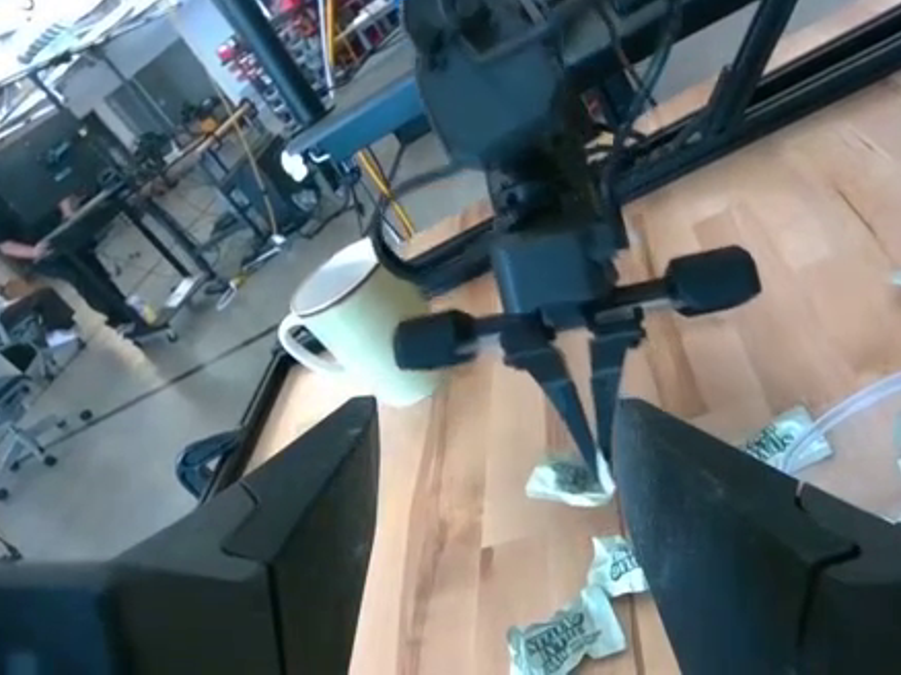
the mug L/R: left
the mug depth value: 49.1 cm
